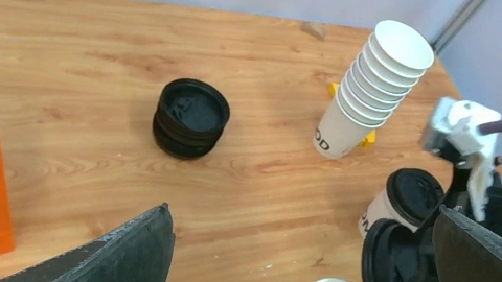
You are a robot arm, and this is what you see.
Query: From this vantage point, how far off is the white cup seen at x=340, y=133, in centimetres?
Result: 68 centimetres
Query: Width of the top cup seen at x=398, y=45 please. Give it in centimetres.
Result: 9 centimetres
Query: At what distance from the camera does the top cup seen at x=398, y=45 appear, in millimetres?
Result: 585 millimetres
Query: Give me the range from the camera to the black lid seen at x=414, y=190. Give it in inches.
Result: 24 inches
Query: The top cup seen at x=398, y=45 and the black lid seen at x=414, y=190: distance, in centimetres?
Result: 19 centimetres
